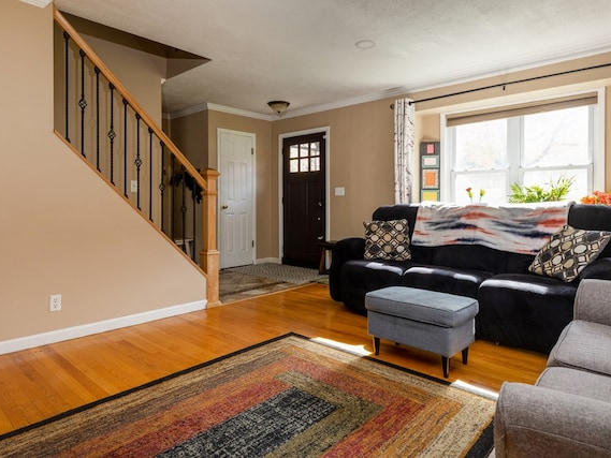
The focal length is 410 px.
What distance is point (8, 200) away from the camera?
9.07 feet

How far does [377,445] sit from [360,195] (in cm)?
425

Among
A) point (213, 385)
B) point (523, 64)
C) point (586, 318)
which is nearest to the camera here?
point (586, 318)

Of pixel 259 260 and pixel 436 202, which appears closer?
pixel 436 202

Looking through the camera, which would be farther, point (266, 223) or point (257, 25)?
point (266, 223)

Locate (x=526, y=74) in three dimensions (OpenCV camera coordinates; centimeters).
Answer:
(226, -158, 423)

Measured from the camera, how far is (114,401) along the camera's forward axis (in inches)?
83.6

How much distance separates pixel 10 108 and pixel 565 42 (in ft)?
14.9

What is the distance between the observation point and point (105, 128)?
417 centimetres

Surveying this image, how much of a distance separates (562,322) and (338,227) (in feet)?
11.8

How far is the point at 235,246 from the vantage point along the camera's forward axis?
648 cm

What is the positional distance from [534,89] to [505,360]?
2.88m

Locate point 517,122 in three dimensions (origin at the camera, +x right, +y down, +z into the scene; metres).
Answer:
(2.34, -1.17, 4.57)

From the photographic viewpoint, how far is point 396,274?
357cm

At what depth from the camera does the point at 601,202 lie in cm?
367

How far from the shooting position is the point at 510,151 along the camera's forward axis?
462 centimetres

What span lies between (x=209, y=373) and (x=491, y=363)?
5.86 feet

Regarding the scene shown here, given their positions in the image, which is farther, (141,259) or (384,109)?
(384,109)

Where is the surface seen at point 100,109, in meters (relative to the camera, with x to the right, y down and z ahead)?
(-2.06, -1.19, 4.12)

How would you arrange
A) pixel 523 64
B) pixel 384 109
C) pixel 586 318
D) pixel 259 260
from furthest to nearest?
pixel 259 260 > pixel 384 109 > pixel 523 64 > pixel 586 318

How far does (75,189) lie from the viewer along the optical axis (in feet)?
10.1

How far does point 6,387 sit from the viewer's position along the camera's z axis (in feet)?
7.51

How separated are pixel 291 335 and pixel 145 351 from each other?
106 cm
